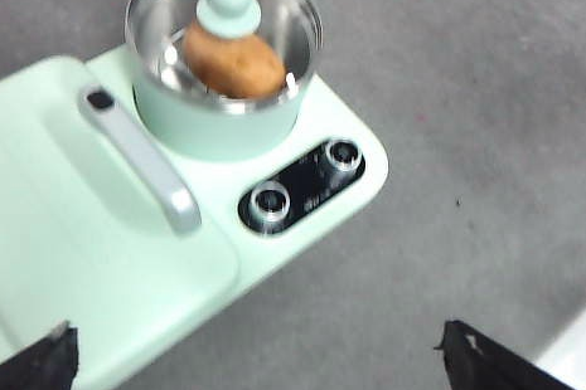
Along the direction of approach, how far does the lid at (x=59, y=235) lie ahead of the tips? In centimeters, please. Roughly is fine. 28 centimeters
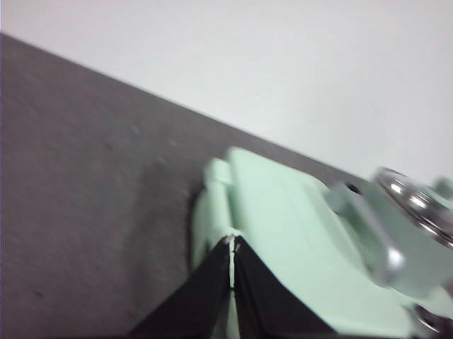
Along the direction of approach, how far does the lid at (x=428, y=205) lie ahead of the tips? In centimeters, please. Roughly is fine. 26 centimeters
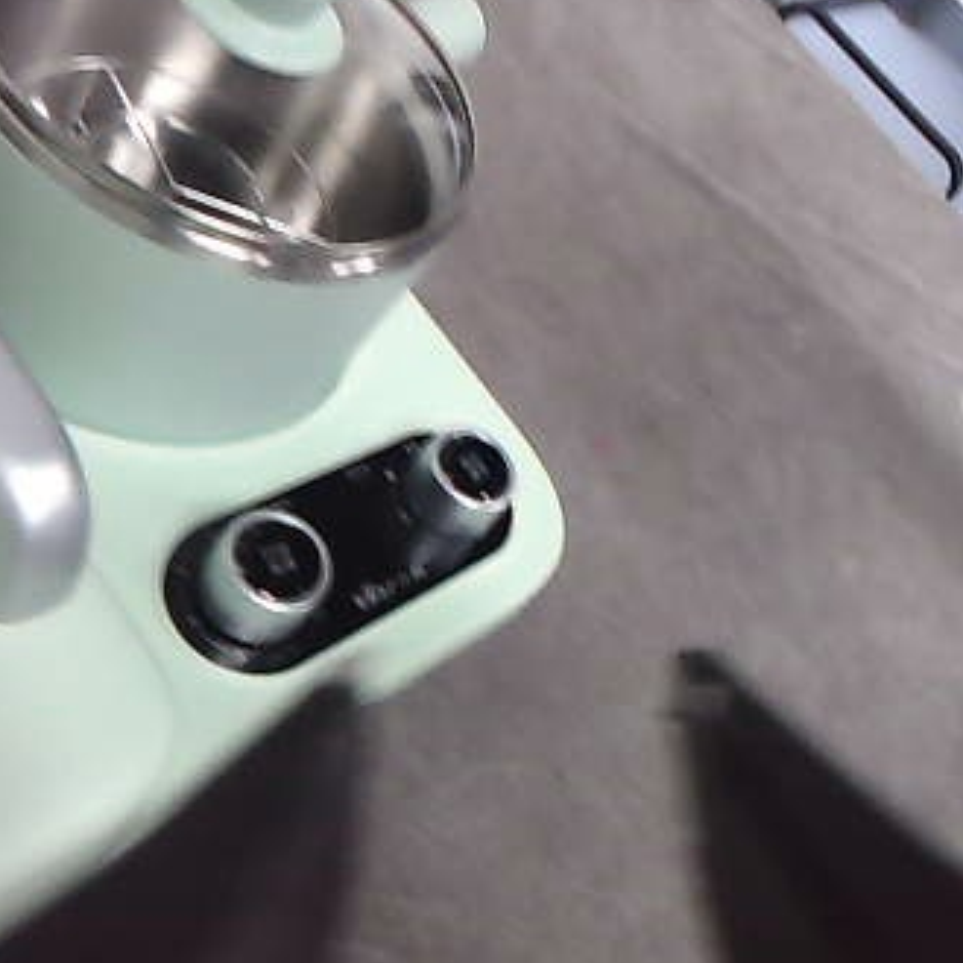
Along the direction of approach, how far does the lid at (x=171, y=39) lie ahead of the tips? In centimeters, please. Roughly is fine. 28 centimeters
